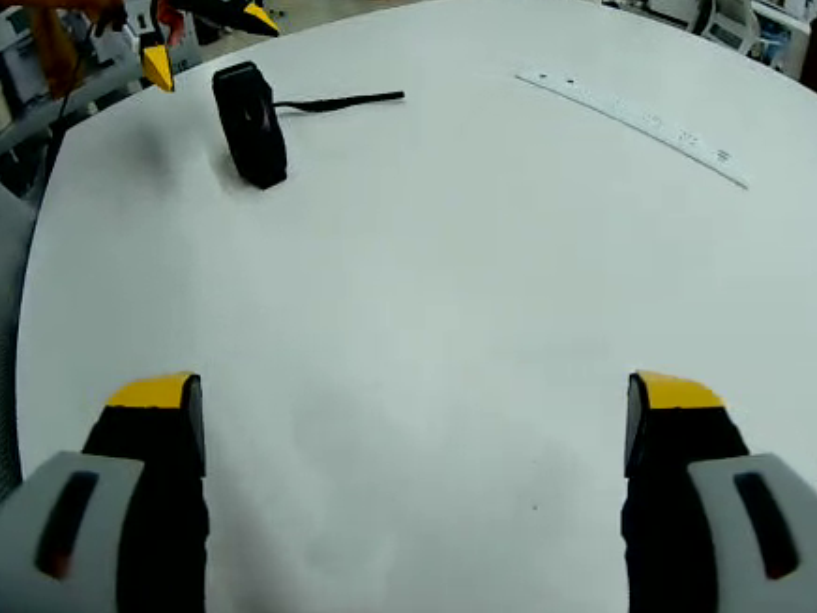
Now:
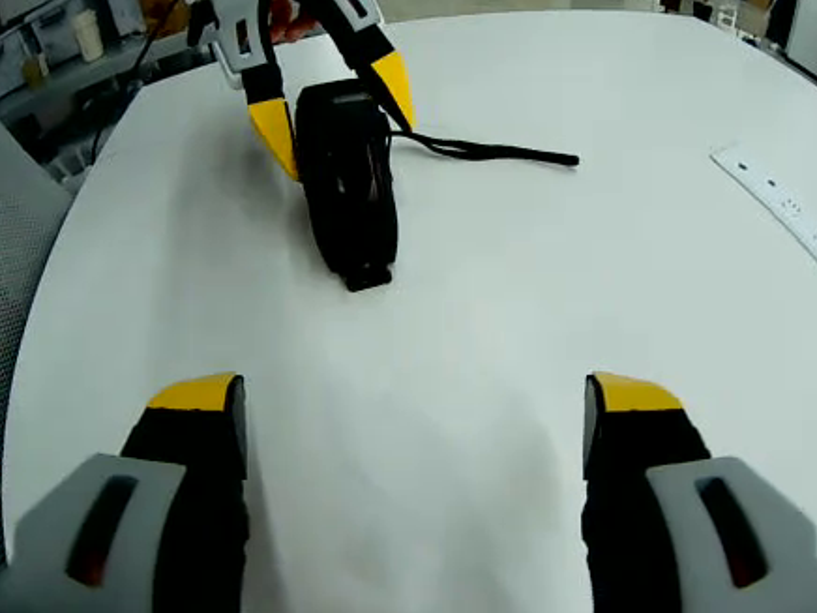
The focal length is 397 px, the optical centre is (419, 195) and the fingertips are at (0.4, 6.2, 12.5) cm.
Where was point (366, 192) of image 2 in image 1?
[260, 123]
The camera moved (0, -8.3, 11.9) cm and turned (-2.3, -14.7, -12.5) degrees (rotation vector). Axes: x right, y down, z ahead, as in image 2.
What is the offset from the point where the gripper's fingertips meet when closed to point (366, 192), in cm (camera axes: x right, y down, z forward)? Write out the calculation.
Match in image 1: (260, 123)
Lens distortion: too large to triangulate
Depth ≈ 18.8 cm
Right of the camera = (x − centre x) × depth ÷ focal length = (366 − 419) × 18.8 ÷ 397 = -2.5 cm
Down from the camera = (y − centre y) × depth ÷ focal length = (192 − 195) × 18.8 ÷ 397 = -0.1 cm
Offset = (right, down, depth) − fingertips = (-2.5, -0.1, 18.8) − (0.4, 6.2, 12.5) = (-2.9, -6.3, 6.3) cm
Between the fingers? no
